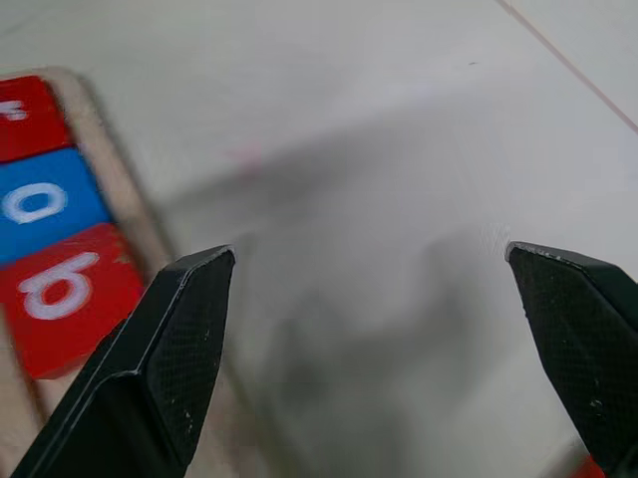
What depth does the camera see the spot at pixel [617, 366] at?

6.4 cm

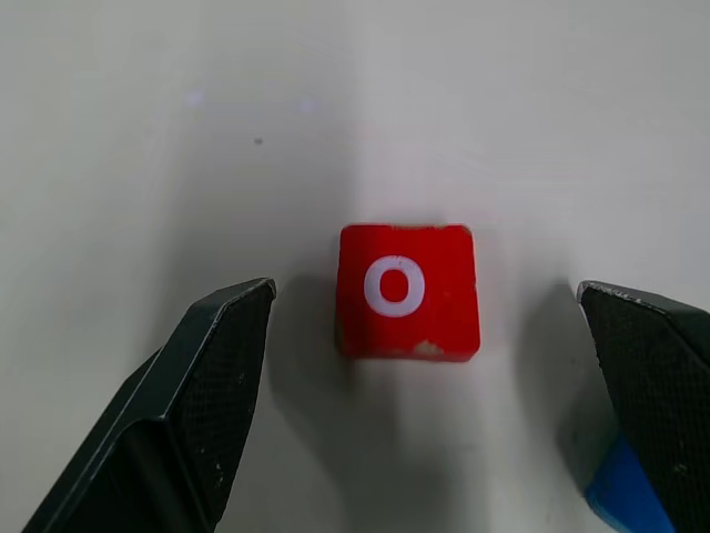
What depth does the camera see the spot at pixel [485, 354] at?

11.3 cm

